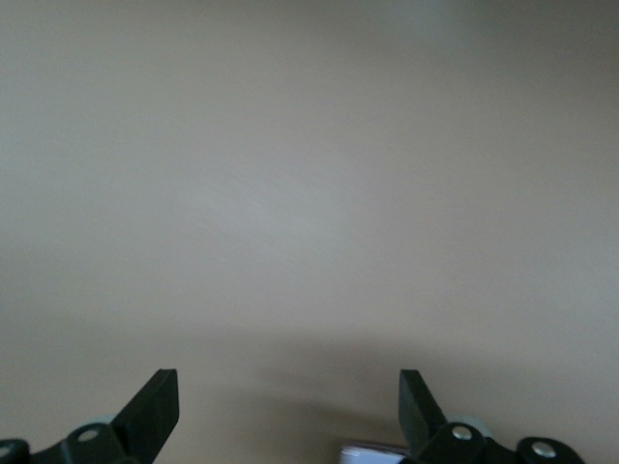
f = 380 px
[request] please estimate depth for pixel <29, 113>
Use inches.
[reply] The depth is 11.8 inches.
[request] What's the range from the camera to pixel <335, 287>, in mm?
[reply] It's roughly 273 millimeters from the lens.
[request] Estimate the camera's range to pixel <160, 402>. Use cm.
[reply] Roughly 13.3 centimeters from the viewpoint.
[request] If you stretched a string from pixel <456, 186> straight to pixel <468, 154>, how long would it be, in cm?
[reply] Roughly 2.6 centimeters.
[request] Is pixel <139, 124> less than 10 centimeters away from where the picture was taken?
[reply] nope
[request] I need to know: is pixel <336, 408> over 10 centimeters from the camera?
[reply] yep
